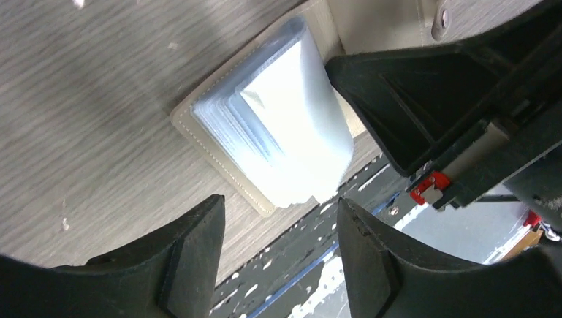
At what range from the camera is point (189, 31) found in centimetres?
14.3

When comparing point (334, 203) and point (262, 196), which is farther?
point (334, 203)

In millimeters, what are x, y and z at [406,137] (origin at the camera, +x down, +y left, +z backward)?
(-11, -65, -162)

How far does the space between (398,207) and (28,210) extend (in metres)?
0.292

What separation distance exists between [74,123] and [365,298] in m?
0.135

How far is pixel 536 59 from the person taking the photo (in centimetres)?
10.7

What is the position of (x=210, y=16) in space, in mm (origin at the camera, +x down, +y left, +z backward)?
(-65, 32, -145)

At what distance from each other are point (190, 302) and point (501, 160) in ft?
0.392

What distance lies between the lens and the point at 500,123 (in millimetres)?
117

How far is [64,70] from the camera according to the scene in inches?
4.95

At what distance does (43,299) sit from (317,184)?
0.182 m

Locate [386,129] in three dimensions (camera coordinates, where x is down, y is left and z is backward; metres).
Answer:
(-0.016, -0.057, -0.170)

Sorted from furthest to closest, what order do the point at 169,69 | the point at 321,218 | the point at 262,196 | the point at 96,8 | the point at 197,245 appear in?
the point at 321,218
the point at 262,196
the point at 169,69
the point at 96,8
the point at 197,245

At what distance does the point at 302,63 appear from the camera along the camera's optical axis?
163 mm

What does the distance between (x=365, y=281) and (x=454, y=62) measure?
10.1 cm

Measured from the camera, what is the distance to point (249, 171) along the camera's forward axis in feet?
0.635

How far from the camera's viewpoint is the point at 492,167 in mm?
118

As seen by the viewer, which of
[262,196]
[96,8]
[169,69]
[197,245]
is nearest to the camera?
[197,245]

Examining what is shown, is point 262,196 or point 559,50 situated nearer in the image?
point 559,50

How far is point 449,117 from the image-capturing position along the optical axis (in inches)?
5.70

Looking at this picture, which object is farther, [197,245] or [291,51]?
[291,51]

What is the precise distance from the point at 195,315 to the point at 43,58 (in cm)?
11.0

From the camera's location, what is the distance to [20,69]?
119mm
